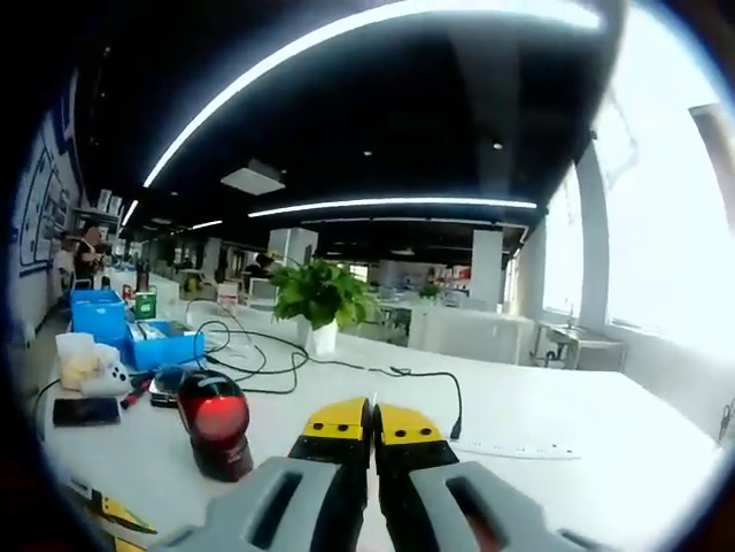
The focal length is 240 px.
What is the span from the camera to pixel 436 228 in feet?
15.926

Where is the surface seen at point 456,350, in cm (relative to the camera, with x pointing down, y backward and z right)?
(28.5, -98.6, 32.1)

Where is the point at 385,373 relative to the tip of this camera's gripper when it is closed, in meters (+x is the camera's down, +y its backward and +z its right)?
(0.201, -0.540, -0.001)

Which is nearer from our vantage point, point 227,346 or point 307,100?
point 227,346

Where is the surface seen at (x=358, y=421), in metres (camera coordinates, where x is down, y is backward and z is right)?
(0.053, -0.083, -0.009)

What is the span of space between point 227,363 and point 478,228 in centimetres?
498.7

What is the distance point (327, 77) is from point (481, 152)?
197.1 centimetres

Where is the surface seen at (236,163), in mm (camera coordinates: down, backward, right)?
(-1877, -2978, -2285)

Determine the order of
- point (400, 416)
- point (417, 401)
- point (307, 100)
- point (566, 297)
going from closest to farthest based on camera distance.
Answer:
1. point (400, 416)
2. point (417, 401)
3. point (307, 100)
4. point (566, 297)

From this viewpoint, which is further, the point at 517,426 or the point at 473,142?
the point at 473,142

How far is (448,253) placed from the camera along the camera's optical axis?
15.786 ft

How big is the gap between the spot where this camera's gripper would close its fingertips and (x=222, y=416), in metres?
0.219

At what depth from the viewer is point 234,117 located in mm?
1975

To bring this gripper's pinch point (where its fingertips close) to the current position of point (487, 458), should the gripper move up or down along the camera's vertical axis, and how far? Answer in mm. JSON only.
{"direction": "down", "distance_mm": 222}

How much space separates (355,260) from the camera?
4.949m

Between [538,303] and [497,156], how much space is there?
8.408ft

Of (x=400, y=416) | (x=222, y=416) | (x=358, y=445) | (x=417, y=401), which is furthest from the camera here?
(x=417, y=401)

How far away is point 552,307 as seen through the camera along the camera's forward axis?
2785 millimetres

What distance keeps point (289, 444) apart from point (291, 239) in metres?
4.930

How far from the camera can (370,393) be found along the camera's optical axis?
522 millimetres

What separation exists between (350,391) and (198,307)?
1.142 m

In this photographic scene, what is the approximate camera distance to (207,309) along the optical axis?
1.096 m

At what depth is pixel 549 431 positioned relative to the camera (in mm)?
331

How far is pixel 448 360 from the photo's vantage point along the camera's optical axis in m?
0.843

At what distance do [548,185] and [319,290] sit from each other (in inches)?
144.63

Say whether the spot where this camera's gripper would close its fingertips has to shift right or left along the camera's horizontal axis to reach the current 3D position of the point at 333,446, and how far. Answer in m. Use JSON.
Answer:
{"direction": "left", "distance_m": 0.027}

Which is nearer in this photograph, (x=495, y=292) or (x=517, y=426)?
(x=517, y=426)
